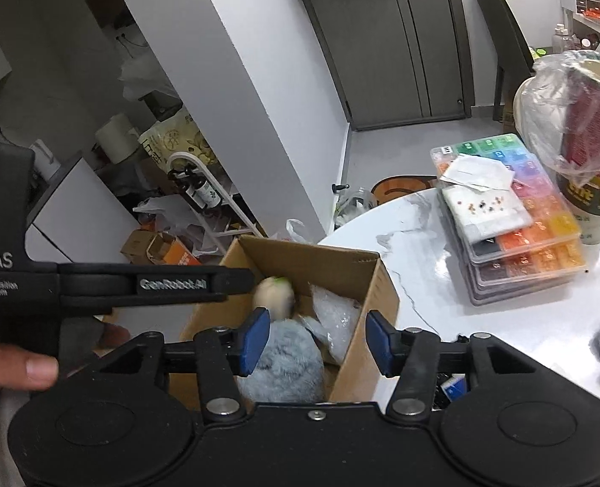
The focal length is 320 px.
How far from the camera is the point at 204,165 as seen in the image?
1059 mm

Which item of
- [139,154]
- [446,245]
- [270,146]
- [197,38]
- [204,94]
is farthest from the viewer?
[139,154]

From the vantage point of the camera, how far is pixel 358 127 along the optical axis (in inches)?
72.06

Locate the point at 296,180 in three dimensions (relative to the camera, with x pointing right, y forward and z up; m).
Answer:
(-0.012, 1.070, 0.215)

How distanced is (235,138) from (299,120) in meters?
0.278

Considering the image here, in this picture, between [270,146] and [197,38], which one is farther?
[270,146]

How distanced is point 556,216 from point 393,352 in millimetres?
281

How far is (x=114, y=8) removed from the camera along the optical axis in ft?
5.354

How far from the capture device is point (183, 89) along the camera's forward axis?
841 millimetres

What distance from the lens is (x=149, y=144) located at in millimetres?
1053

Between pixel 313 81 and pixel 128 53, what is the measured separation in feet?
6.337

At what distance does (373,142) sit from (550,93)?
5.275 ft

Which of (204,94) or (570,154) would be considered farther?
(204,94)

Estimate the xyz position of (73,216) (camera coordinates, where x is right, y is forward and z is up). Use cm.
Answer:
(-119.7, 135.5, 13.9)

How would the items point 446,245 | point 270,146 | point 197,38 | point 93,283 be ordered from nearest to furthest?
point 93,283, point 446,245, point 197,38, point 270,146

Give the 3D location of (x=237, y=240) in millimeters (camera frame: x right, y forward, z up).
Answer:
(-65, 325, 3)

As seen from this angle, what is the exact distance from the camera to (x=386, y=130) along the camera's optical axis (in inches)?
69.96

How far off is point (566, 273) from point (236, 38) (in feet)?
2.933

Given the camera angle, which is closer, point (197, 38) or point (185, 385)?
point (185, 385)

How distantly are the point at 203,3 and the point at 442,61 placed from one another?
1.333 meters

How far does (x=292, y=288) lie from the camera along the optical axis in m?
0.359

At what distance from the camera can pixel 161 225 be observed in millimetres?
1516

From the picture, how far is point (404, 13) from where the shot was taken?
4.031ft
